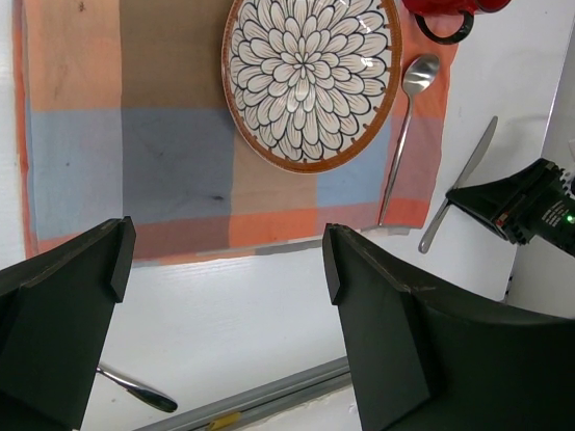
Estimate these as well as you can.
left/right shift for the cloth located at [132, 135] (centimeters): left 8.6
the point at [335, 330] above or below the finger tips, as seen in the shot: below
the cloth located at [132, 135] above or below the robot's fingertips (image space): above
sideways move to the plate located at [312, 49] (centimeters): right 7.2
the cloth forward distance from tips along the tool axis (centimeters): 16.4
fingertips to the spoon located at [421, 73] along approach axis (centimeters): 31.6
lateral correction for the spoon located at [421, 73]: right
